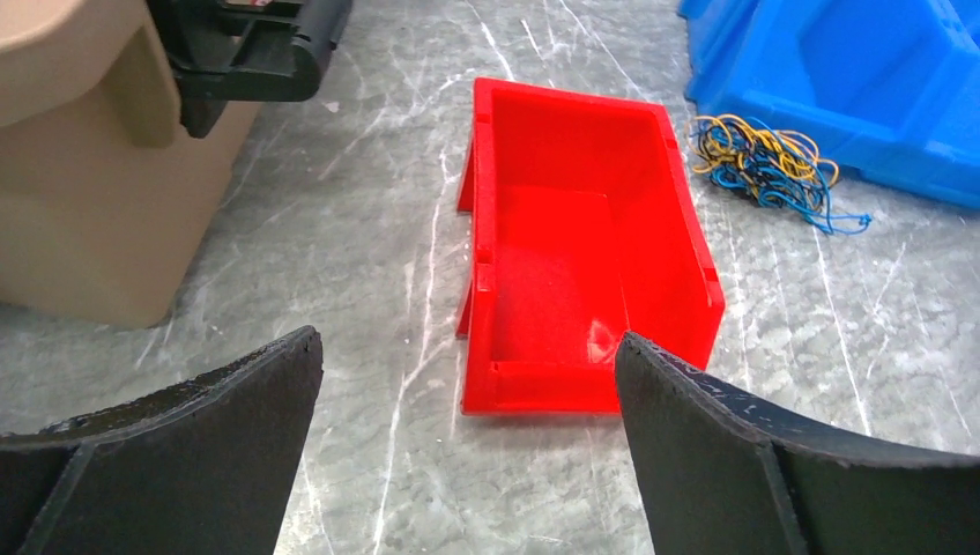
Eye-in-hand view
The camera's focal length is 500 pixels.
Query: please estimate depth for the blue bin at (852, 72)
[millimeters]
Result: 444 mm.
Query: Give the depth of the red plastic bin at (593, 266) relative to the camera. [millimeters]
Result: 328 mm.
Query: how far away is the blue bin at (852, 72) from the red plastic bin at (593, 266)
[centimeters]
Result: 33.5 cm.
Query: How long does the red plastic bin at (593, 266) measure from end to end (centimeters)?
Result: 18.0 cm.
